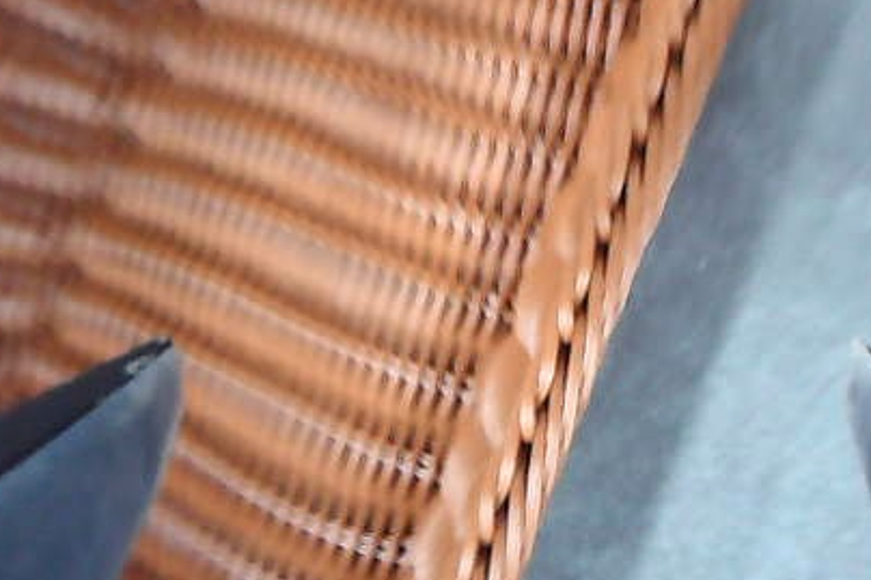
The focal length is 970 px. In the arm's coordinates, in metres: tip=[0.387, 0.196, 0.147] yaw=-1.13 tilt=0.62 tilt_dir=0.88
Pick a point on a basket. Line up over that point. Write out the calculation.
Basket: at (330, 9)
Where the gripper would land: (667, 365)
Gap right in the picture ≈ -0.094 m
Gap up in the picture ≈ 0.099 m
Picture right, in the arm's axes = (cos(yaw), sin(yaw)) = (cos(-1.13), sin(-1.13)) = (0.427, -0.904)
Picture up, in the arm's axes = (-sin(yaw), cos(yaw)) = (0.904, 0.427)
Move = gap right × picture right + gap up × picture up = -0.094 × (0.427, -0.904) + 0.099 × (0.904, 0.427) = (0.049, 0.127) m
Goal = tip + move = (0.387, 0.196) + (0.049, 0.127) = (0.436, 0.323) m
Distance to move = √(0.049² + 0.127²) = 0.136 m
Lined up before the move (within 0.02 m)? 0.136 ≥ 0.02, so no
